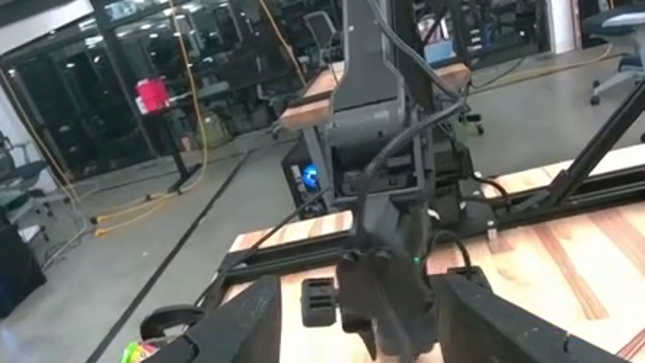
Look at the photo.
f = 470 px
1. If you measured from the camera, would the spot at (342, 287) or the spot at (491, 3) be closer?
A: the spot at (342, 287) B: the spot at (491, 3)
A
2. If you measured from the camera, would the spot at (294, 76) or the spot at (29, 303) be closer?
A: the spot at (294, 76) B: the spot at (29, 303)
B
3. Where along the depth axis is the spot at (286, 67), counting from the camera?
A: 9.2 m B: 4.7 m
B
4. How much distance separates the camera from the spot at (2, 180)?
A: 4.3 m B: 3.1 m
A
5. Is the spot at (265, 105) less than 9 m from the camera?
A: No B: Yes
B
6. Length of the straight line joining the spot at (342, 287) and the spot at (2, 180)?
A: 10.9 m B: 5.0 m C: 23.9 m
B
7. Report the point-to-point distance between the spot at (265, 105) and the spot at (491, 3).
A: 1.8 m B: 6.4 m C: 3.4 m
C
